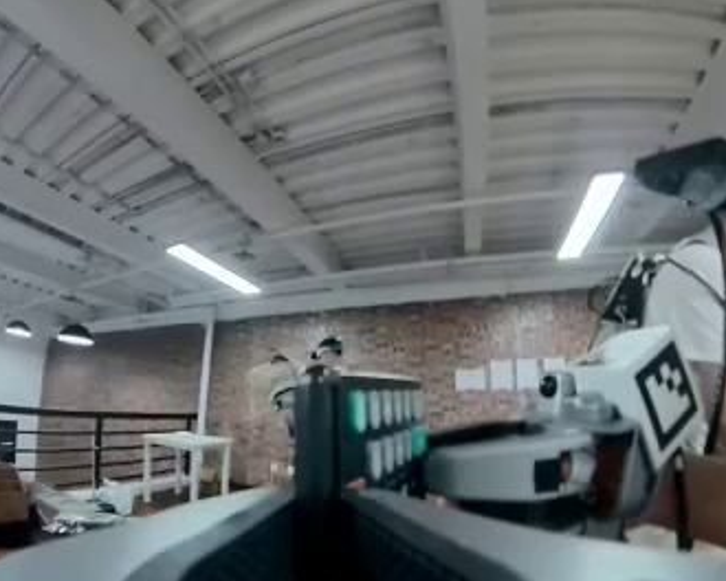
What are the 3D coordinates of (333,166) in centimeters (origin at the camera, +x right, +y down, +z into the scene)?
(-22.8, -103.8, 270.3)

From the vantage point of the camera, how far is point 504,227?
11.785 feet

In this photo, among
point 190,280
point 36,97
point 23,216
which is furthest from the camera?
point 190,280

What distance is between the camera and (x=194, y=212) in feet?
10.25

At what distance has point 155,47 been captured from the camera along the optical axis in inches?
58.15

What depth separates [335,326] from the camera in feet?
13.96

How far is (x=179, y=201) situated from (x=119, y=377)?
3929mm

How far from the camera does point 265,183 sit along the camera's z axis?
261.1 cm

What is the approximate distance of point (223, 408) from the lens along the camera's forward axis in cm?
421.5

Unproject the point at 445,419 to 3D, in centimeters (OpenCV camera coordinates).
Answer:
(95.5, 142.1, 354.7)

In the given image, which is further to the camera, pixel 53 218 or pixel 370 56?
pixel 53 218

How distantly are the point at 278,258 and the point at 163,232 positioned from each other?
1.45m

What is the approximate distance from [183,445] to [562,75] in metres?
4.39

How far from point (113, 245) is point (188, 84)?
2.20 meters

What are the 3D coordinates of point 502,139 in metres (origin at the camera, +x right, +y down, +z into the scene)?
(1.079, -1.155, 2.428)

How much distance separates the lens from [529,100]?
2056 millimetres

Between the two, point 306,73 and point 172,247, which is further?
point 172,247

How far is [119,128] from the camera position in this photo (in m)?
1.96

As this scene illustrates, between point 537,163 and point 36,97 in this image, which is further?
point 537,163

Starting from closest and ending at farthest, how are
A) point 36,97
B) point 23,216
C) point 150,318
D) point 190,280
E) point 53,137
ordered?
point 36,97, point 53,137, point 23,216, point 190,280, point 150,318

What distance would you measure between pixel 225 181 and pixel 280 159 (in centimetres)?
54.4

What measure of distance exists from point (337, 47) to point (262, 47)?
0.42 m

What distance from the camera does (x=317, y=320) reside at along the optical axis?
4.35m
